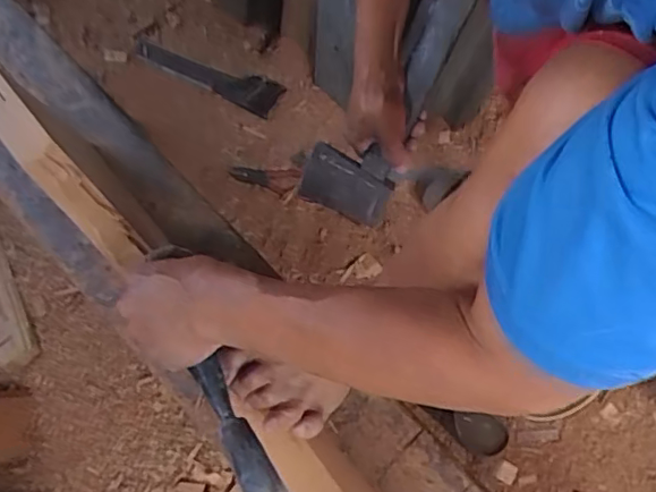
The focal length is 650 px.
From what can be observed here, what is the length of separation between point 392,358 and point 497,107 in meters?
1.164

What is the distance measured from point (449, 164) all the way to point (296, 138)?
35.6 centimetres

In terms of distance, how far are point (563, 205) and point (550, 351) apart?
70 mm

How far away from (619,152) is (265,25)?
141.9cm

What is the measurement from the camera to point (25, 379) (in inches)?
42.53

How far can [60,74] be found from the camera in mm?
885

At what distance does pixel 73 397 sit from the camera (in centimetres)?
103.4

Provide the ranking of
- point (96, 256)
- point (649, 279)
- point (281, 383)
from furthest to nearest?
point (96, 256) → point (281, 383) → point (649, 279)

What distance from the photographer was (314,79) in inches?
59.64

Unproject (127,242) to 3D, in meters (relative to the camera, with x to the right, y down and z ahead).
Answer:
(-0.188, -0.004, 0.619)

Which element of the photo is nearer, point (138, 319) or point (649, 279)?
point (649, 279)

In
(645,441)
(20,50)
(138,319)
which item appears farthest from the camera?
(645,441)

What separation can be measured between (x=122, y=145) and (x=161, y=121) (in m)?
0.693

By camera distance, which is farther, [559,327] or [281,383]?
[281,383]

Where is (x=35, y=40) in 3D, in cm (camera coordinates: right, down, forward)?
(-40.1, -28.2, 90.9)

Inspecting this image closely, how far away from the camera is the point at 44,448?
1015 mm

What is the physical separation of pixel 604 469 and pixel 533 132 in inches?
45.06

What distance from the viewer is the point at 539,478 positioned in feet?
4.137

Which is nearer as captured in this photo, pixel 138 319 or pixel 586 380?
pixel 586 380

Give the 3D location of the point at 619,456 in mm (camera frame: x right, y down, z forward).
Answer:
(572, 413, 1256)

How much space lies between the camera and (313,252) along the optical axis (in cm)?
142.3

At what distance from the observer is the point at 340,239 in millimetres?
1423

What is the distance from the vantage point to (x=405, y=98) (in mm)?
716
